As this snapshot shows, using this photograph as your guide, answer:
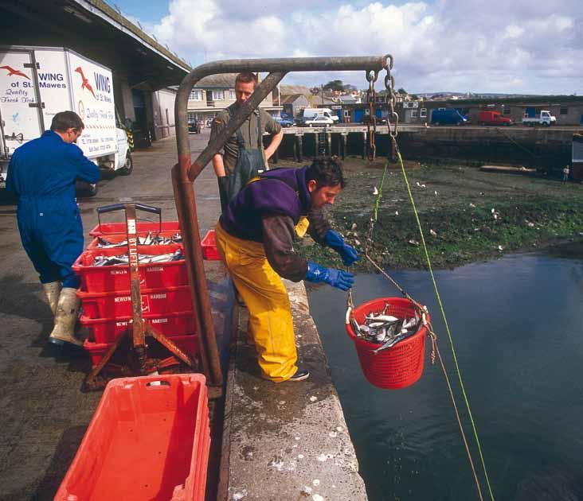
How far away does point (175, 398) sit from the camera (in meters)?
2.88

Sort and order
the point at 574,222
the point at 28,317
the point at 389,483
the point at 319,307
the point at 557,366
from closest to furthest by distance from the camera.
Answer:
the point at 389,483, the point at 28,317, the point at 557,366, the point at 319,307, the point at 574,222

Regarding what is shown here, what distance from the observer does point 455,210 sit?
1337 centimetres

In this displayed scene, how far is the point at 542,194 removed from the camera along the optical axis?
57.9 ft

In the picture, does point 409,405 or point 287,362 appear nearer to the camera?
point 287,362

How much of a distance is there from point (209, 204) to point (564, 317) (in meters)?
7.72

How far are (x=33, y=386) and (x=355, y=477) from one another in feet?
9.04

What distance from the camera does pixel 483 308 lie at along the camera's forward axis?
24.9 feet

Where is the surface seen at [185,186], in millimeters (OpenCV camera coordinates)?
(-698, -424, 3033)

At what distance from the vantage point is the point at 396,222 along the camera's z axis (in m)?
11.5

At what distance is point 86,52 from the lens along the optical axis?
20.1 metres

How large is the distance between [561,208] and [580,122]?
36.2m

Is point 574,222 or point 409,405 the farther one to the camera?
point 574,222

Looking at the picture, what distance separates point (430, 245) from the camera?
10.2m

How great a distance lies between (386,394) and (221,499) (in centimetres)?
314

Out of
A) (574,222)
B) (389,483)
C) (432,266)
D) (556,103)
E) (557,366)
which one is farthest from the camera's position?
(556,103)

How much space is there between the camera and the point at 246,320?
4.49 m

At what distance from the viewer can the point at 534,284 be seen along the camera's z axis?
341 inches

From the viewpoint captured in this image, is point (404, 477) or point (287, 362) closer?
point (287, 362)

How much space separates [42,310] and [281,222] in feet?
12.0

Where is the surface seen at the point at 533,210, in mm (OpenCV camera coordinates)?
(6824, -1135, 12945)

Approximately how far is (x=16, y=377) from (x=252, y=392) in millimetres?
2116

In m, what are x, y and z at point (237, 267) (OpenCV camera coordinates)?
(-0.40, 0.13, 3.42)
